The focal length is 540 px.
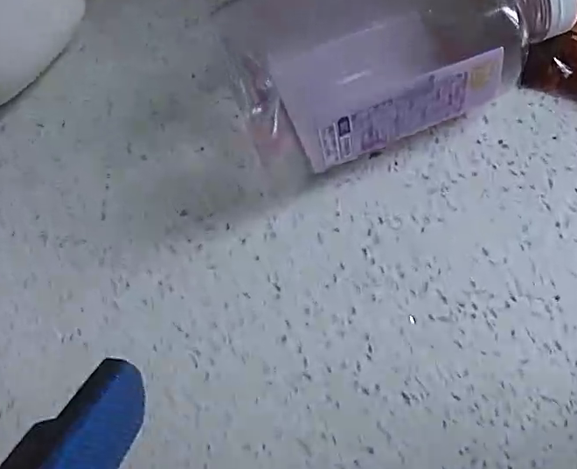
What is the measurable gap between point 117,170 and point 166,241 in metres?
0.040

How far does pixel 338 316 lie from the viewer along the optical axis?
17.4 centimetres

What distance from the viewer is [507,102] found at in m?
0.191

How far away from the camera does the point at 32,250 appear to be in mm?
205

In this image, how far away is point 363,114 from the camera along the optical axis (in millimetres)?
157

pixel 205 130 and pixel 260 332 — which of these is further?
pixel 205 130

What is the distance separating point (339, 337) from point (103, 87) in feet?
0.500

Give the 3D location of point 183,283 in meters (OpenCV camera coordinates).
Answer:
(-0.038, 0.017, 0.189)

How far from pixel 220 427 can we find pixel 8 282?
109 mm

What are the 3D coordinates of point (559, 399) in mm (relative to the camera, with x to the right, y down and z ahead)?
(85, 54, 151)

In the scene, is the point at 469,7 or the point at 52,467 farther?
the point at 469,7

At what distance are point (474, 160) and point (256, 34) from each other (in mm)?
89

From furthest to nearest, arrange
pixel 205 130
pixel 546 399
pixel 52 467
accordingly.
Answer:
pixel 205 130
pixel 546 399
pixel 52 467

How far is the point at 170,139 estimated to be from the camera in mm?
211

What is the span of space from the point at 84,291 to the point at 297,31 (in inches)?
4.81

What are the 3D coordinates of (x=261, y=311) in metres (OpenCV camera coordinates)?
(-0.009, 0.026, 0.180)

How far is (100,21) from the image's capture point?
0.246m

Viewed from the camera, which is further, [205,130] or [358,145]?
[205,130]

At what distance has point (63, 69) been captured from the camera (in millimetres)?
238

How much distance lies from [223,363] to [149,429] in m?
0.036

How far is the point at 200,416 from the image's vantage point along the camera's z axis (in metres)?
0.171

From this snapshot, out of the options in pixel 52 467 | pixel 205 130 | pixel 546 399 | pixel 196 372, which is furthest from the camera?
pixel 205 130

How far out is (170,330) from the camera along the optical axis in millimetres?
183
